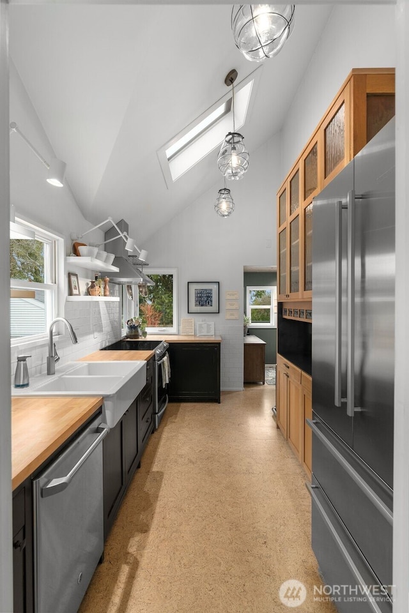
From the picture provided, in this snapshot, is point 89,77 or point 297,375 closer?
point 89,77

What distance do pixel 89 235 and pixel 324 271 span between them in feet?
8.32

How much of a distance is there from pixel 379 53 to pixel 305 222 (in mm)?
1172

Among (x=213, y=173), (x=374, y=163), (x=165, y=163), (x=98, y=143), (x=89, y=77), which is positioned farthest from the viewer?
(x=213, y=173)

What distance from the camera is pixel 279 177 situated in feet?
16.5

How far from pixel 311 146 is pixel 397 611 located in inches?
105

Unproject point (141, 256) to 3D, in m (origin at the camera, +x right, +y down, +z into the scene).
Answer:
(-0.81, -0.64, 4.00)

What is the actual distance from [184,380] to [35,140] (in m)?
3.33

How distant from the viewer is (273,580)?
1.58 meters

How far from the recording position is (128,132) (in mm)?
2352

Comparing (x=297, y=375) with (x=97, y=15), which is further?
(x=297, y=375)

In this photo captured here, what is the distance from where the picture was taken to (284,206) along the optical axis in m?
3.40

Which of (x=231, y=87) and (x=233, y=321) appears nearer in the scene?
(x=231, y=87)

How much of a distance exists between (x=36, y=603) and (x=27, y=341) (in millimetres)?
1430

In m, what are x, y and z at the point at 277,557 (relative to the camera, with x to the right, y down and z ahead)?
(0.40, 1.39, 1.72)

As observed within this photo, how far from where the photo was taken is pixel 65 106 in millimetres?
1979

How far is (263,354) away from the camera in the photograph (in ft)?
17.6

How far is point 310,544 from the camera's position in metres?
1.83

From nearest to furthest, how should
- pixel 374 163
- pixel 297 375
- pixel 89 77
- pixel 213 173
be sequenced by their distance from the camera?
pixel 374 163 < pixel 89 77 < pixel 297 375 < pixel 213 173

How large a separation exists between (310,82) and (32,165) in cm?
320

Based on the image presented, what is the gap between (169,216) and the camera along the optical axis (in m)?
4.88

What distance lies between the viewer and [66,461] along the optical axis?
4.04 ft

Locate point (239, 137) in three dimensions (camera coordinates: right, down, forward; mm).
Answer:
(267, -1298, 2400)
